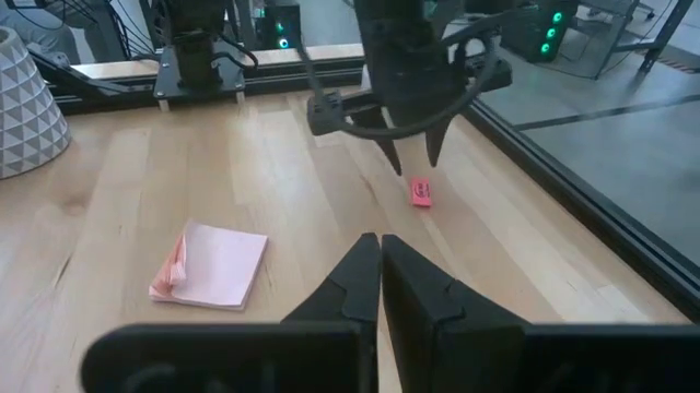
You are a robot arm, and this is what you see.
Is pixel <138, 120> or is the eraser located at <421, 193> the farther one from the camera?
pixel <138, 120>
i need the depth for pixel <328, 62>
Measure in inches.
24.2in
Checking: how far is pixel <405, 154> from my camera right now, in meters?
0.446m
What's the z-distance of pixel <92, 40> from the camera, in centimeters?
152.8cm
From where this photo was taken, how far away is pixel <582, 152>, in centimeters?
200.9cm
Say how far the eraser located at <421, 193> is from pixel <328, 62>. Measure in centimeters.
34.3cm
